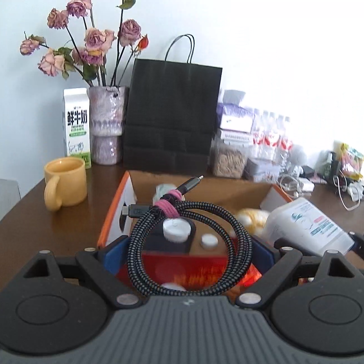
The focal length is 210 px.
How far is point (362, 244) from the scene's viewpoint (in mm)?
147

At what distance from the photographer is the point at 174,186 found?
1.341 ft

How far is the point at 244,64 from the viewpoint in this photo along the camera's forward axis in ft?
1.983

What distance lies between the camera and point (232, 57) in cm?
59.4

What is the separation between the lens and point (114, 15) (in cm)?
51.0

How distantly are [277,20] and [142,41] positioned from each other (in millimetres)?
523

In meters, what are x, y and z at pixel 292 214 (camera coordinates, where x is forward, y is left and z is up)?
(0.183, -0.109, -0.032)

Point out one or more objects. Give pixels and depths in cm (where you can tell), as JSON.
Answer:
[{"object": "water bottles", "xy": [270, 140]}, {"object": "coiled braided cable", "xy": [191, 249]}, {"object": "plush toy", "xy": [252, 219], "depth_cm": 31.4}, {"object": "white wall", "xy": [316, 84], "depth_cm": 62.4}]

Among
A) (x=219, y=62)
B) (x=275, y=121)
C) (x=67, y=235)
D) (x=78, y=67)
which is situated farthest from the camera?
(x=275, y=121)

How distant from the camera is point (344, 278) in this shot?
5.4cm

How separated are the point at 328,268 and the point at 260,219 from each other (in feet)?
0.859

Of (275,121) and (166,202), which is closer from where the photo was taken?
(166,202)

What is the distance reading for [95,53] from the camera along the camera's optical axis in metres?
0.402

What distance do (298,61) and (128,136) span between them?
2.167 feet

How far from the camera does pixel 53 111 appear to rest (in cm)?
63.6

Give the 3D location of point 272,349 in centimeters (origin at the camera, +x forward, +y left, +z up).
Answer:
(3.5, -2.1, -4.0)

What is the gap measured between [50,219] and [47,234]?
0.157 ft

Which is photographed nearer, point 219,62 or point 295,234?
point 295,234
